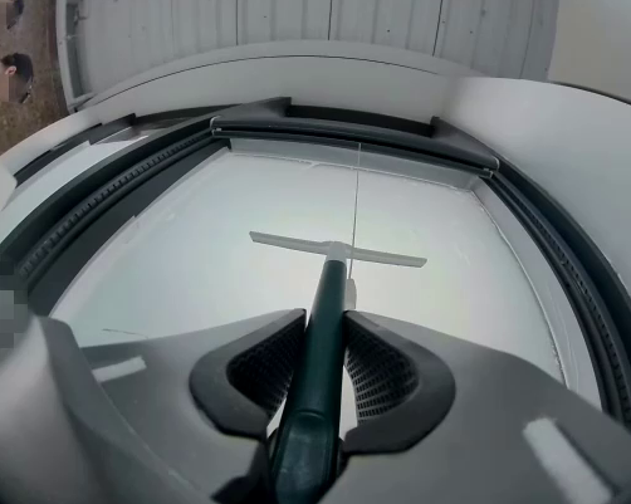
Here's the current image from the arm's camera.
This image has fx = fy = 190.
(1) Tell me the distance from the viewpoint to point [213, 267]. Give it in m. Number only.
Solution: 0.247
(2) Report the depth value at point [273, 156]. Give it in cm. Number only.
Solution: 48.7
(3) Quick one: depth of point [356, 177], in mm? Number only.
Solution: 430
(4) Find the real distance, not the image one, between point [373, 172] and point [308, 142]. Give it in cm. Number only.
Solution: 18.6
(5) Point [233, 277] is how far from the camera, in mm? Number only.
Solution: 239
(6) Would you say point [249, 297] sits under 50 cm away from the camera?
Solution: yes
